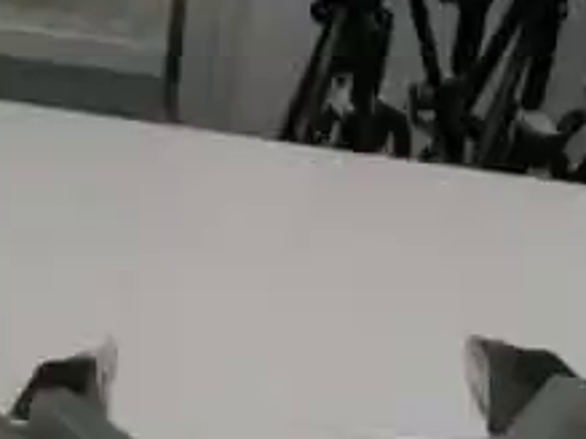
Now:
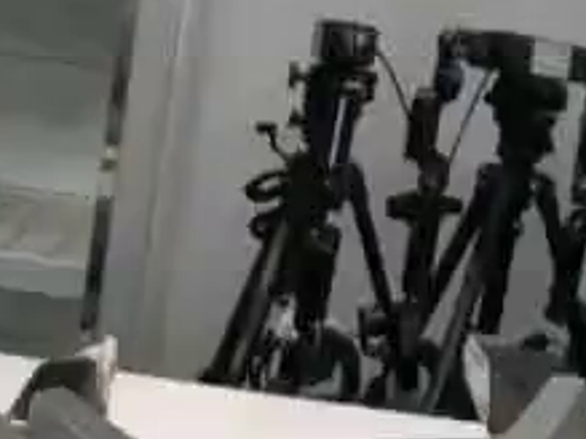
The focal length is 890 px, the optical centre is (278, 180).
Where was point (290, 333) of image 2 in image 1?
[347, 107]
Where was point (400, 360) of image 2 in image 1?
[447, 133]
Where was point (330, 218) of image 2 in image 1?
[385, 2]
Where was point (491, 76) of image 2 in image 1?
out of view
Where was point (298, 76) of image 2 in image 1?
out of view
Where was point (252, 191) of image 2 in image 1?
out of view
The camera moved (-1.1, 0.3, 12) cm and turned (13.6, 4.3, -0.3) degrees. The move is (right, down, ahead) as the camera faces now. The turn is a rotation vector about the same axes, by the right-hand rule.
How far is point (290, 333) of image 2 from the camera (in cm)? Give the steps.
Match in image 1: (347, 107)
Lens distortion: small
With the camera's turn undone = (347, 107) rotated by (-13.6, -4.3, 0.3) degrees = (280, 320)
Disparity in y = 320 - 333 = -13 px
Pixels from centre = 320 - 180 = 140 px
Depth = (focal length × move down - pixels from centre × move ahead) / disparity = (890 × 0.3 - 140 × 12) / (-13) = (267 - 1680) / (-13) = -1413 / (-13) = 108.7 cm
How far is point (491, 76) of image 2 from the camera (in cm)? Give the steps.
Match in image 1: out of view, so can't triangulate
Estimated depth ≈ 122.4 cm
